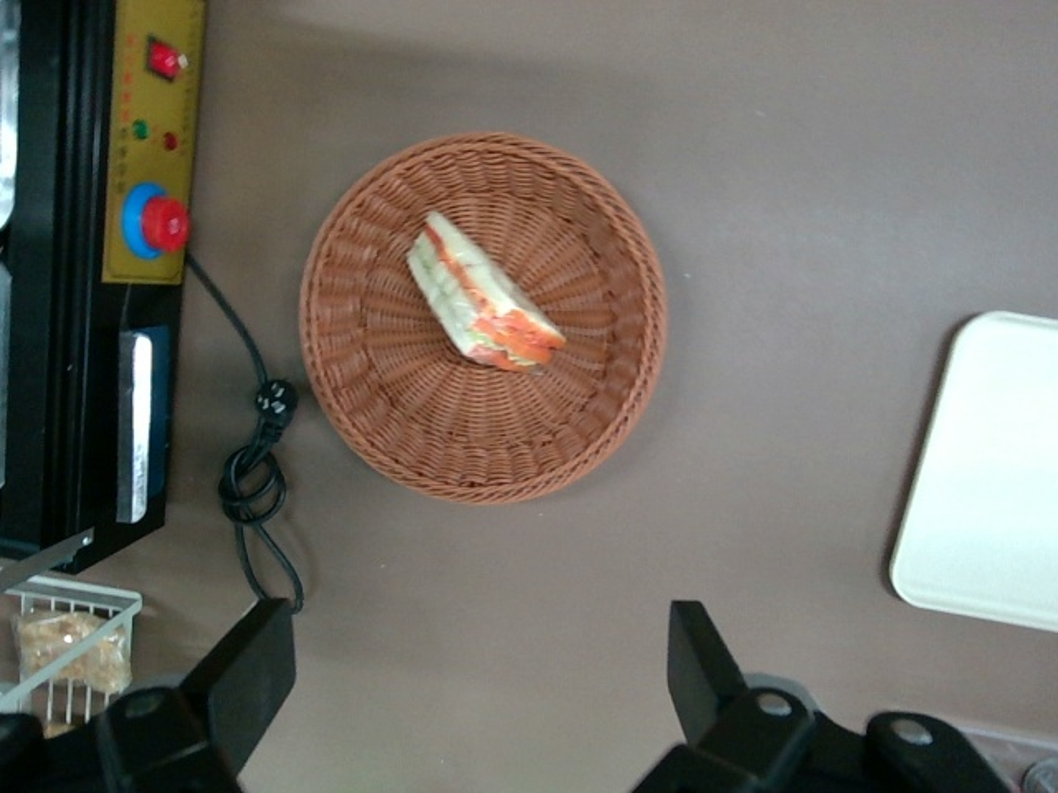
### Teleop here, how wide is the basket at (382, 428) so I can set the jaws?
11.5 inches.

